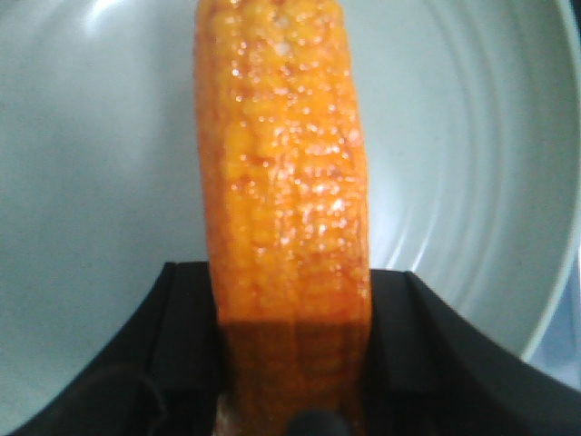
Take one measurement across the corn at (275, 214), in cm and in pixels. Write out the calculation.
Actual span ~ 3.2 cm
Edge pixels: (206, 221), (367, 206)
Apparent span = sqrt((367 - 206)**2 + (221 - 206)**2) = 162 px
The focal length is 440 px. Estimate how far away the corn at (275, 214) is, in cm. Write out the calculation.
Distance = focal length * actual span / apparent span = 440 * 3.2 / 162 = 8.7 cm
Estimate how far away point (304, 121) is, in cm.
8.4
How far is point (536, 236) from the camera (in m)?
0.131
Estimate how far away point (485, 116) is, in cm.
13.6
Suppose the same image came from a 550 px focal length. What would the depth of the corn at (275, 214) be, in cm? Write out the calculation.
Distance = focal length * actual span / apparent span = 550 * 3.2 / 162 = 10.9 cm
